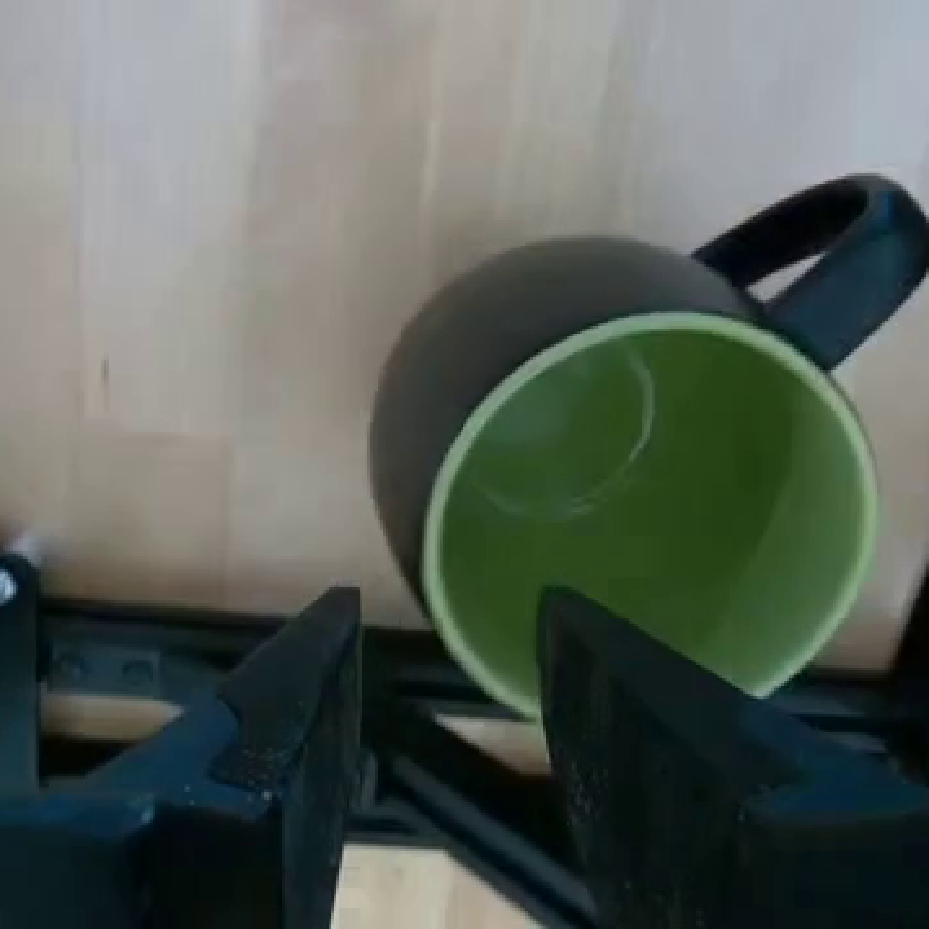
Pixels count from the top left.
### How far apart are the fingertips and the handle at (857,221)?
About 121 mm.

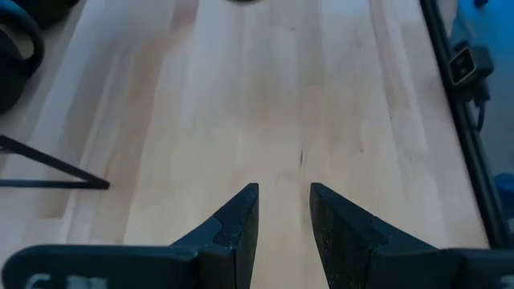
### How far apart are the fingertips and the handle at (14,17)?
About 260 mm.

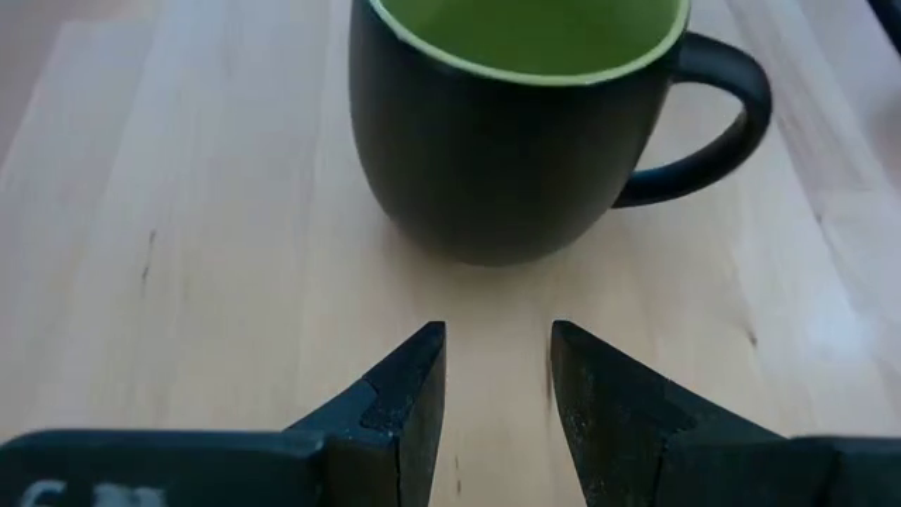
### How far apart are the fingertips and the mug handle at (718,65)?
About 98 mm.

